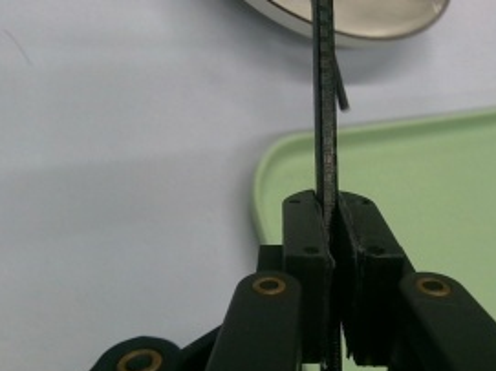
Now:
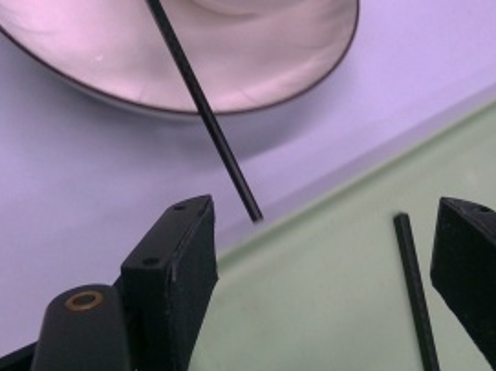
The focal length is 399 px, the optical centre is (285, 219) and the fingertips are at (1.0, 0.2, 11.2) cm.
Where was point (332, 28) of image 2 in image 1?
[424, 5]
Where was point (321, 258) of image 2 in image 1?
[373, 176]
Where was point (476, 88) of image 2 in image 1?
out of view
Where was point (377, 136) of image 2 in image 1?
[439, 106]
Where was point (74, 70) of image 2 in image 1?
out of view
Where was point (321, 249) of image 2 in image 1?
[374, 170]
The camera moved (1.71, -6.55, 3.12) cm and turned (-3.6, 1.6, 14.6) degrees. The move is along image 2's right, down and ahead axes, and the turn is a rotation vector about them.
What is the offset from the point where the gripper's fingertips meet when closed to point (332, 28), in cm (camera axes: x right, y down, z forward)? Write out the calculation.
Match in image 1: (424, 5)
Lens distortion: small
Corrected for the turn = (424, 5) rotated by (3.6, -1.6, -14.6) degrees = (354, -55)
Shift in y = -55 - 28 = -83 px
Pixels from centre = -55 - 219 = -274 px
Depth = (focal length · move down - pixels from centre · move ahead) / shift = (399 · (-6.55) - (-274) · 3.12) / (-83) = (-2613.45 - (-854.88)) / (-83) = -1758.57 / (-83) = 21.2 cm
Right of the camera ≈ 2.5 cm
Down from the camera ≈ -10.3 cm
From the fingertips = (right, down, depth) - fingertips = (2.5, -10.3, 21.2) - (1.0, 0.2, 11.2) = (1.5, -10.5, 10.0) cm
Between the fingers? no
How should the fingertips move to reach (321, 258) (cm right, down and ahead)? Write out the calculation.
Match in image 1: (373, 176)
Lens distortion: small
Corrected for the turn = (373, 176) rotated by (3.6, -1.6, -14.6) degrees = (345, 131)
Shift in y = 131 - 258 = -127 px
Pixels from centre = 131 - 219 = -88 px
Depth = (focal length · move down - pixels from centre · move ahead) / shift = (399 · (-6.55) - (-88) · 3.12) / (-127) = (-2613.45 - (-274.56)) / (-127) = -2338.89 / (-127) = 18.4 cm
Right of the camera = (x - centre x) · depth / focal length = (321 - 285) · 18.4 / 399 = 1.7 cm
Down from the camera = (y - centre y) · depth / focal length = (258 - 219) · 18.4 / 399 = 1.8 cm
From the fingertips = (right, down, depth) - fingertips = (1.7, 1.8, 18.4) - (1.0, 0.2, 11.2) = (0.7, 1.6, 7.2) cm
Between the fingers? no
